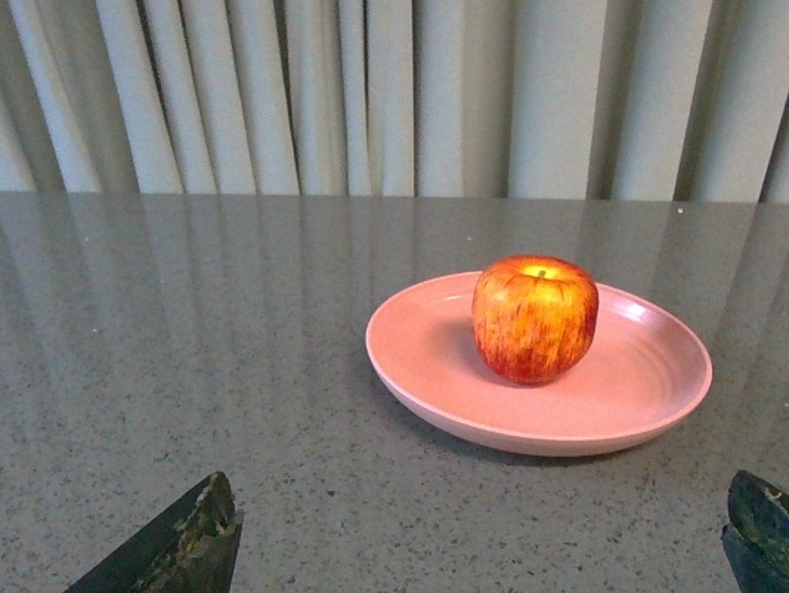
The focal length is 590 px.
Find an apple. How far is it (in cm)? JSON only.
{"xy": [535, 320], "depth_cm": 30.2}
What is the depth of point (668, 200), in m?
0.723
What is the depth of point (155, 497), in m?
0.261
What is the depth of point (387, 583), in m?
0.223
